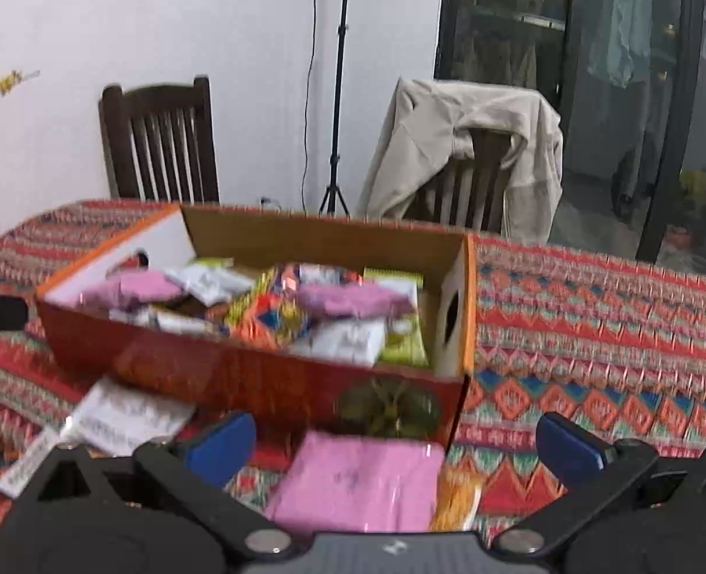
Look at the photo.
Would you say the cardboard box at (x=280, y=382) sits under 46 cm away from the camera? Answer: Yes.
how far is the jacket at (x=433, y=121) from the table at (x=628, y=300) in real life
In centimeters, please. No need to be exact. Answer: Roughly 87 cm.
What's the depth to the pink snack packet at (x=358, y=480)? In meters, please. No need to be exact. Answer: Roughly 0.19 m.
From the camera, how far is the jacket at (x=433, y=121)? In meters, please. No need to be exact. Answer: Roughly 1.16 m.
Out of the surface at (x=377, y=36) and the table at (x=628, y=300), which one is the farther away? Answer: The surface at (x=377, y=36).
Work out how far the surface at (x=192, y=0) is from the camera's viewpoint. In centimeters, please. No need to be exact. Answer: Roughly 94 cm.
